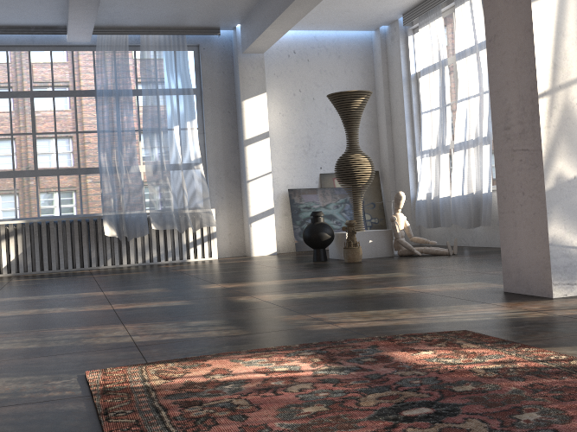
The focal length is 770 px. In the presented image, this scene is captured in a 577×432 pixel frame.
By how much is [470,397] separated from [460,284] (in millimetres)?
3747

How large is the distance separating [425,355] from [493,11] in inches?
120

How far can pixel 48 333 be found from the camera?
4.79m

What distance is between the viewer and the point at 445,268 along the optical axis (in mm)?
7875

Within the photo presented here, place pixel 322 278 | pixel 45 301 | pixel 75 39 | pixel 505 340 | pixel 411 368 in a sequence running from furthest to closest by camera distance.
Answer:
pixel 75 39, pixel 322 278, pixel 45 301, pixel 505 340, pixel 411 368

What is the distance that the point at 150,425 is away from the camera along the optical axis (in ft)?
7.81

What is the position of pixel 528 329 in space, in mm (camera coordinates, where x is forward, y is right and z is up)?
(3766, 1173, -556)

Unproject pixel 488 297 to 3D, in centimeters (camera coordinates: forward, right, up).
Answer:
(516, 134, -55)

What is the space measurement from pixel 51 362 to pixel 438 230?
31.8 feet

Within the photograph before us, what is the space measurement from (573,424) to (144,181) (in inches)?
449

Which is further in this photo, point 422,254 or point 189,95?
point 189,95

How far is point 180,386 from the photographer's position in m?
2.87

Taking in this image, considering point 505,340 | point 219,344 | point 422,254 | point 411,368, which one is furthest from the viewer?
point 422,254

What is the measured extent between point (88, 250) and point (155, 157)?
1871 mm

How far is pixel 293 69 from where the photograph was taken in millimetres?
13786

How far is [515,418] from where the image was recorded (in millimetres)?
2196

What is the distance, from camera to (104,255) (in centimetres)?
1247

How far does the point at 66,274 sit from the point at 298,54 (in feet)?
18.7

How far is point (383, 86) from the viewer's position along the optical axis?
1388 centimetres

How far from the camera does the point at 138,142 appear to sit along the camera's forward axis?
511 inches

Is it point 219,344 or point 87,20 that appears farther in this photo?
point 87,20

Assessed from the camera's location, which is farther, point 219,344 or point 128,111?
point 128,111

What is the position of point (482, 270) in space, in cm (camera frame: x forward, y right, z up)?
(737, 186, -52)
